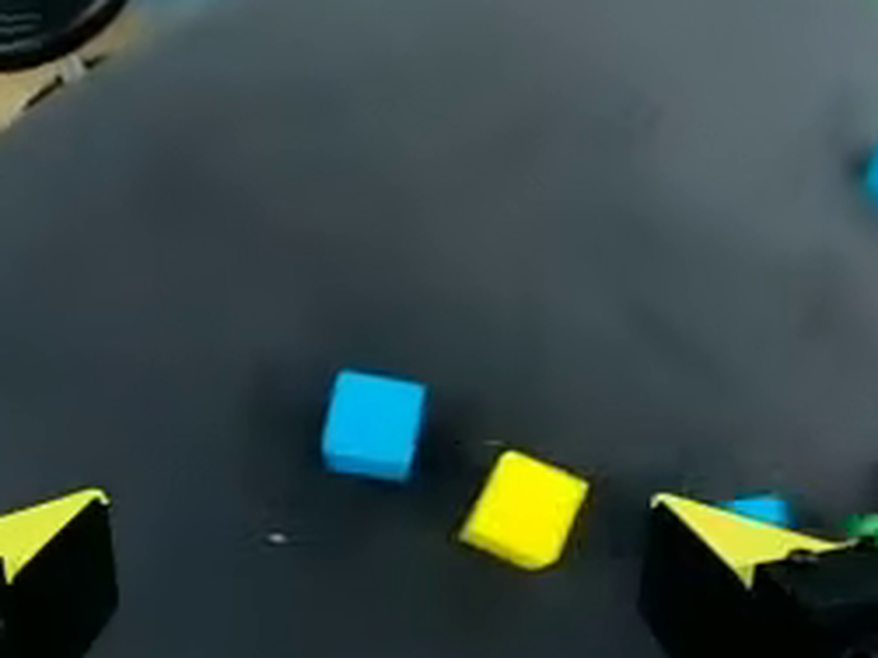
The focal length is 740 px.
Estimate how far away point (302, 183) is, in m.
0.329
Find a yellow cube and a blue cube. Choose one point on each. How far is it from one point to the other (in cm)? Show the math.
Yellow cube: pixel (526, 509), depth ≈ 22.7 cm
Blue cube: pixel (369, 439), depth ≈ 23.9 cm
Offset in the image plane ≈ 5.6 cm
Depth offset = 23.9 - 22.7 = 1.2 cm
Straight-line distance = √(offset in the image plane² + depth offset²) = √(5.6² + 1.2²) = 5.7 cm
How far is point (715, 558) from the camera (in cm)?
7.8
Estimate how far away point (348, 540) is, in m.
0.248
